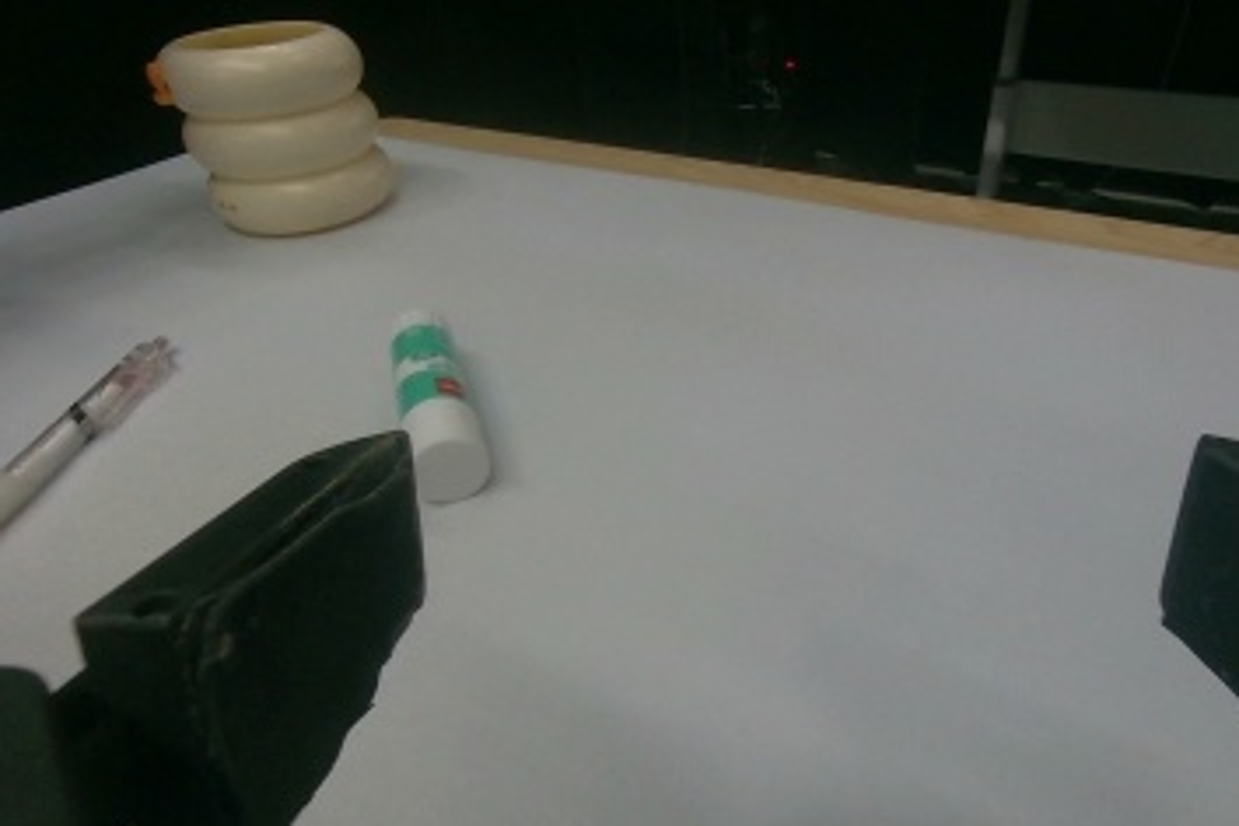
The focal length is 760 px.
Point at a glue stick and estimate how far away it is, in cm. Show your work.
Position in the image: (439, 407)
Edge pixels: (402, 417), (469, 399)
Size in pixels = √((469 − 402)² + (417 − 399)²) = 69 px
Real size ≈ 2.2 cm
Distance = focal length × real size / size in pixels = 760 × 2.2 / 69 = 24.2 cm
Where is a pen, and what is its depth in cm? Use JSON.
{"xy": [61, 449], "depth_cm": 27.3}
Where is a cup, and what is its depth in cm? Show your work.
Position in the image: (278, 120)
Edge pixels: (188, 149), (371, 103)
Size in pixels = √((371 − 188)² + (149 − 103)²) = 189 px
Real size ≈ 9.8 cm
Distance = focal length × real size / size in pixels = 760 × 9.8 / 189 = 39.4 cm
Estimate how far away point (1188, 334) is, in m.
0.312
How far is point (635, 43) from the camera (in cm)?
148.0
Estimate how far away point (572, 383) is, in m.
0.305
